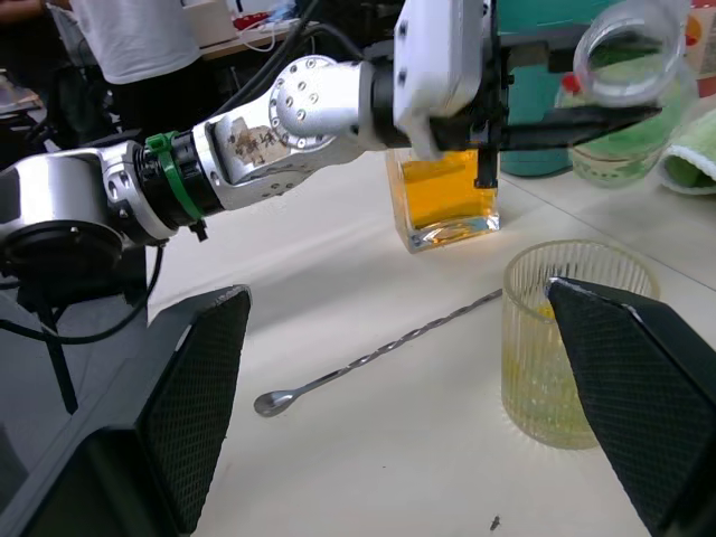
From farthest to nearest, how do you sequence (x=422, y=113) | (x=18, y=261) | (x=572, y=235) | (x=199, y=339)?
(x=572, y=235)
(x=18, y=261)
(x=422, y=113)
(x=199, y=339)

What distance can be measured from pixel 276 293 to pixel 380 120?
0.193 m

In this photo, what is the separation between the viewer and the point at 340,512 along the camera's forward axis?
0.227 metres

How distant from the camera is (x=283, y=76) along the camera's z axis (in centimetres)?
26.0

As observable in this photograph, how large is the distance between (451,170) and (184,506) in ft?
1.103

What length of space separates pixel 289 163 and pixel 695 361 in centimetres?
24.5

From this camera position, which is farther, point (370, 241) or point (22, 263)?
point (370, 241)

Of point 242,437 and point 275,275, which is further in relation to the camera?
point 275,275

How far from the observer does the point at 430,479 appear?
234 mm

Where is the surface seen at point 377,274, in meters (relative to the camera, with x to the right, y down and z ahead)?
(0.017, 0.008, 0.385)

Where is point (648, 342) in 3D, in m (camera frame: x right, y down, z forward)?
(0.045, 0.012, 0.068)

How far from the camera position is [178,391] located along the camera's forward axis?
6.5 cm

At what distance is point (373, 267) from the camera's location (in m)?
0.393

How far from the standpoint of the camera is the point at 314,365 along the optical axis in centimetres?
31.1

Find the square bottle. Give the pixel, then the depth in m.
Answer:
(442,197), 0.378 m

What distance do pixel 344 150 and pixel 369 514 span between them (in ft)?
0.665

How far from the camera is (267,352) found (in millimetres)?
328

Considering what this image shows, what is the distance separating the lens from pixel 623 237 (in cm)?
36.6
